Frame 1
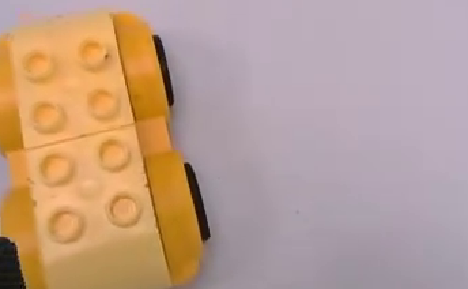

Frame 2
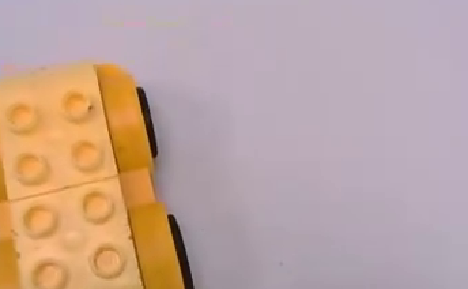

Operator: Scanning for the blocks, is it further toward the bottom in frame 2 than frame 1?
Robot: yes
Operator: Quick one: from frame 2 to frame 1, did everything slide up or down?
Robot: up
